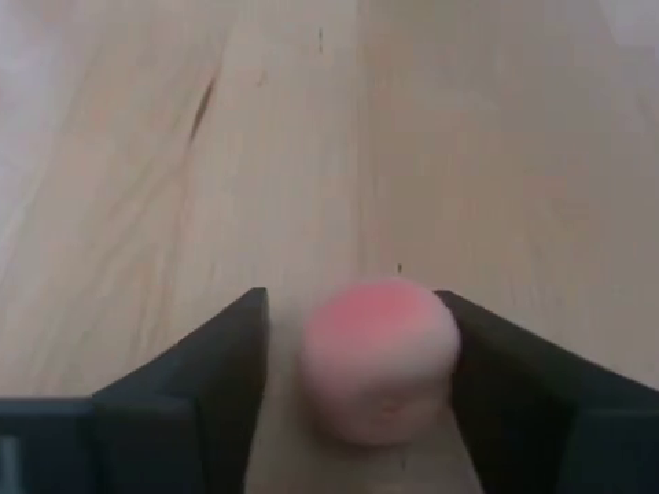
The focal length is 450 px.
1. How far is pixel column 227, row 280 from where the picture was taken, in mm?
114 mm
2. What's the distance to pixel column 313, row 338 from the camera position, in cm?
8.6 cm
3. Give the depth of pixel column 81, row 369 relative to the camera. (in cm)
10.1 cm
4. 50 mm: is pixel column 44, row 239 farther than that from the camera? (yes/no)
yes
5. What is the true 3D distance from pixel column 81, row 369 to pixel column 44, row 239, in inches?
1.6 in
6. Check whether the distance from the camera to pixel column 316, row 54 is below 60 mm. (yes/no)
no
